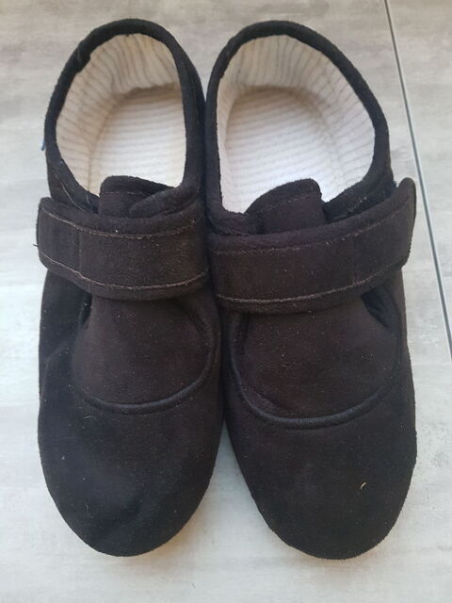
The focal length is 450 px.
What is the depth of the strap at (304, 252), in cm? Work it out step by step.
Edge pixels: (215, 286), (413, 229)
Actual size ~ 10.0 cm
Size in pixels = sqrt((413 - 215)**2 + (286 - 229)**2) = 206 px
Depth = focal length * actual size / size in pixels = 450 * 10.0 / 206 = 21.8 cm
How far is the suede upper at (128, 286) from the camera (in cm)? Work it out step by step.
Edge pixels: (128, 20), (128, 556)
Actual size ~ 27.2 cm
Size in pixels = 556 - 20 = 536 px
Depth = focal length * actual size / size in pixels = 450 * 27.2 / 536 = 22.8 cm
